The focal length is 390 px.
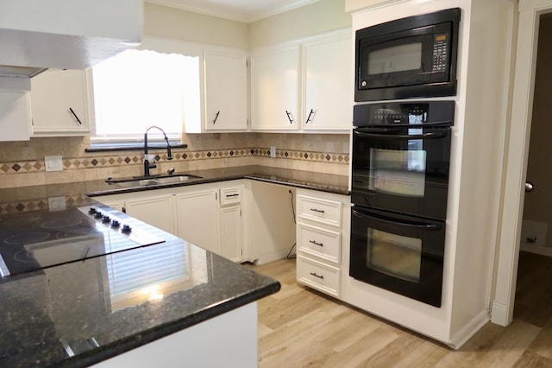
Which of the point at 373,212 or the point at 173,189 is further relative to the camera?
the point at 173,189

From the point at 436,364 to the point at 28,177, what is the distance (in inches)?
122

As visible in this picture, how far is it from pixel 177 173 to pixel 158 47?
44.5 inches

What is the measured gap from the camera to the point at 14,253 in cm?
141

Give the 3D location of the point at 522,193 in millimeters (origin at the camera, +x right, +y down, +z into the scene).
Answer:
(1614, 65, 2535)

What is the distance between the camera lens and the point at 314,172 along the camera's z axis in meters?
3.69

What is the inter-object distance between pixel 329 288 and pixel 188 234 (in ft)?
4.09

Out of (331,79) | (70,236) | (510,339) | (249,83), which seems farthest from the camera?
(249,83)

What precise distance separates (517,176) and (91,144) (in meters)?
3.22

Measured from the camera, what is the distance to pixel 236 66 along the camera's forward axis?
378 cm

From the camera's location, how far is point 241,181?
11.7 ft

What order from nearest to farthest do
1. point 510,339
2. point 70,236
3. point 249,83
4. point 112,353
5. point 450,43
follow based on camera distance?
point 112,353, point 70,236, point 450,43, point 510,339, point 249,83

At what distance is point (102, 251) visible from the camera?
140 centimetres

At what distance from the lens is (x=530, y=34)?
2.36m

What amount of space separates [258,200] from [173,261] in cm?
239

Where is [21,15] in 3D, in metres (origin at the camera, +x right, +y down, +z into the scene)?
(-0.44, -0.29, 0.67)

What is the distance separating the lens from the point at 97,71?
3.19 metres

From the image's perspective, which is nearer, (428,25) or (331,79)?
(428,25)

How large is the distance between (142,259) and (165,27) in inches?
105

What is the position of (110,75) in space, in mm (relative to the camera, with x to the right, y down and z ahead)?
(-1394, -914, 3266)

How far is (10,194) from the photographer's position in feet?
8.50

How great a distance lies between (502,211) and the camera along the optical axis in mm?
2588
